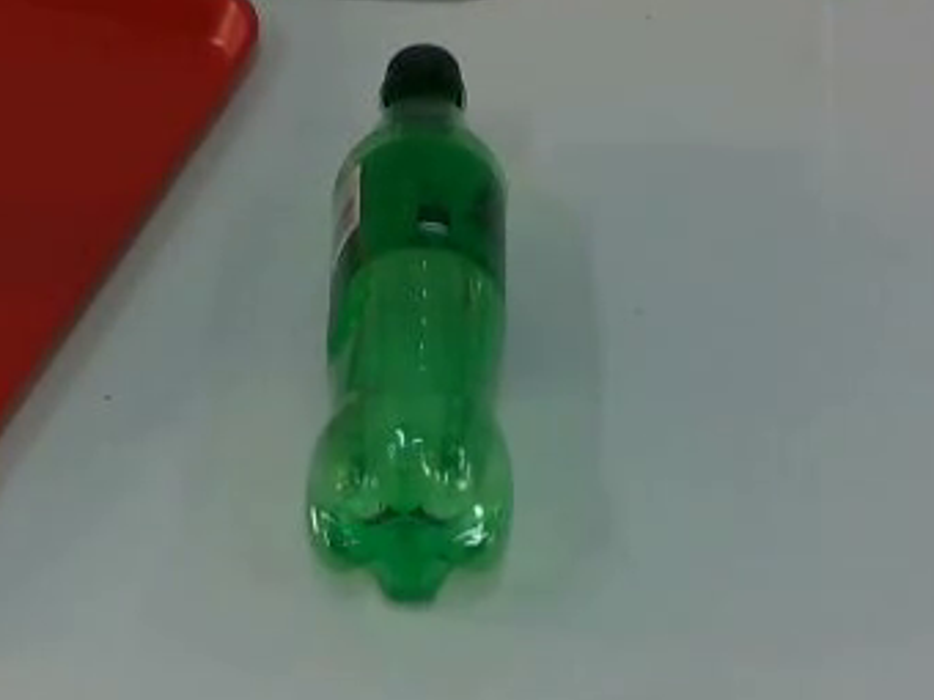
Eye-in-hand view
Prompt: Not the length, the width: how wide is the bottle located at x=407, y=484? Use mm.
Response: Maybe 54 mm.

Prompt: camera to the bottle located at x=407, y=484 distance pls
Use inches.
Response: Close to 18.7 in.

